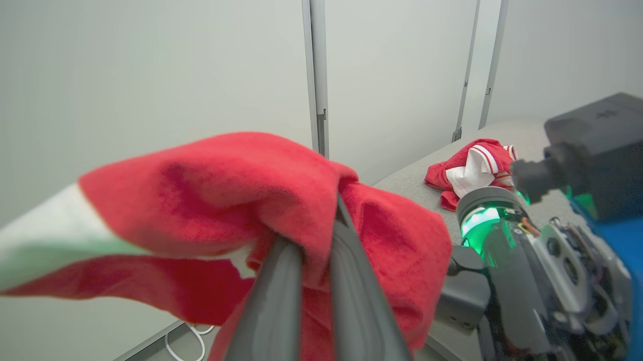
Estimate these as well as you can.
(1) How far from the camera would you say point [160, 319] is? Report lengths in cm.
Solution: ~57.8 centimetres
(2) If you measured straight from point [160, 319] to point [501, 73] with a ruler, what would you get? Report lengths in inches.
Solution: ~64.5 inches
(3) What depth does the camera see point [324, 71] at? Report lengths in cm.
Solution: ~71.3 centimetres
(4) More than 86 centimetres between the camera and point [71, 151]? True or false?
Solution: False
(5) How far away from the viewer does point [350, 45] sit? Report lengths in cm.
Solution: ~74.9 centimetres
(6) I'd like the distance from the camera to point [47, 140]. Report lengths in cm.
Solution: ~37.3 centimetres
